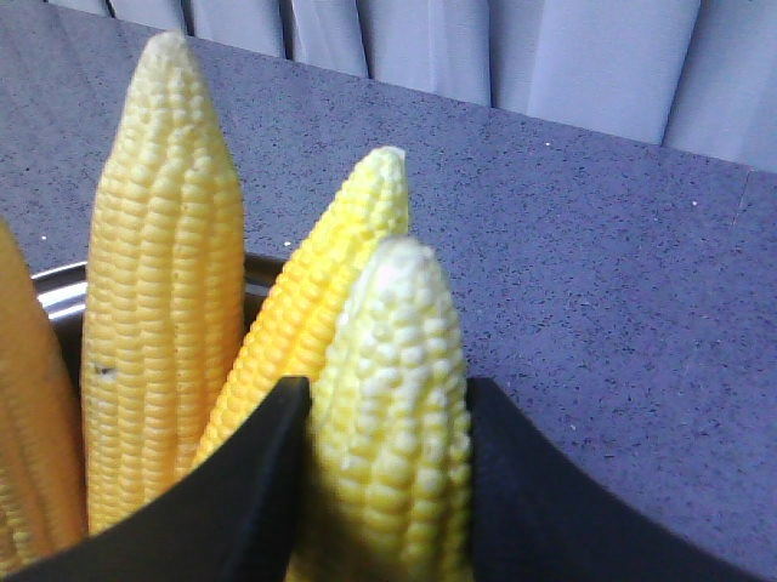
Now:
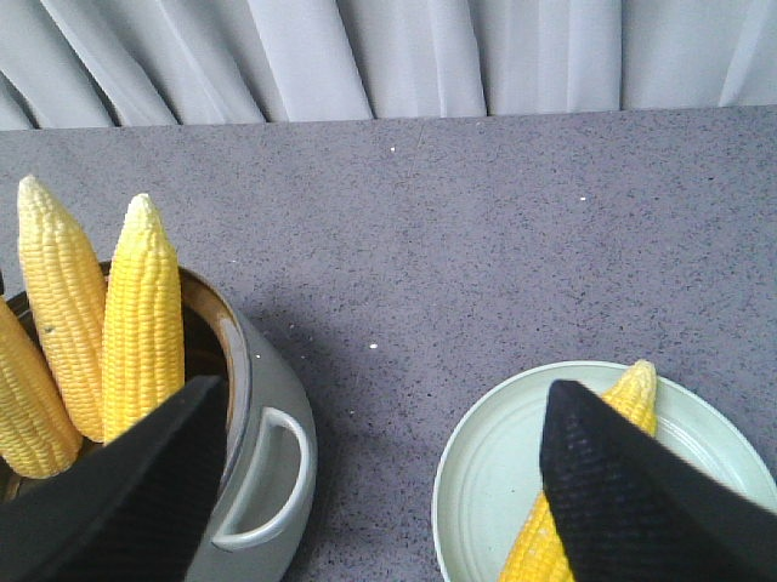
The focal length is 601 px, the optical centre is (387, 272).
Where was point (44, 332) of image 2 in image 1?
[93, 371]
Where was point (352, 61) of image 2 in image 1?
[675, 50]
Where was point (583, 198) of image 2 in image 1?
out of view
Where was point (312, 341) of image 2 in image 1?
hidden
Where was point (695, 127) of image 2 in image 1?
out of view
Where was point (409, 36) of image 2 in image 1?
out of view
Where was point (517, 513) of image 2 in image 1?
out of view
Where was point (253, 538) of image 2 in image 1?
out of view
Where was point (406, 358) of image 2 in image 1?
out of view
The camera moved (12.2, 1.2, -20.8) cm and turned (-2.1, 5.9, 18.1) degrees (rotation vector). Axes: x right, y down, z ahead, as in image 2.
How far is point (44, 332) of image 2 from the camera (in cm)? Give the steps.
Same point in image 1: (93, 371)
Lens distortion: small
Corrected for the turn = (93, 371) rotated by (2.1, -5.9, -18.1) degrees = (61, 454)
Disparity in y = 454 - 332 = 122 px
Pixels from centre = 454 - 272 = 182 px
Depth = (focal length * move down - pixels from centre * move ahead) / disparity = (601 * 1.2 - 182 * (-20.8)) / 122 = (721.2 - (-3785.6)) / 122 = 4506.8 / 122 = 36.9 cm
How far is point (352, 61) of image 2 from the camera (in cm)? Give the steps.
Same point in image 1: (675, 50)
Lens distortion: small
Corrected for the turn = (675, 50) rotated by (2.1, -5.9, -18.1) degrees = (524, -34)
Disparity in x = 524 - 352 = 172 px
Pixels from centre = 524 - 387 = 137 px
Depth = (focal length * move right - pixels from centre * move ahead) / disparity = (601 * 12.2 - 137 * (-20.8)) / 172 = (7332.2 - (-2849.6)) / 172 = 10181.8 / 172 = 59.2 cm
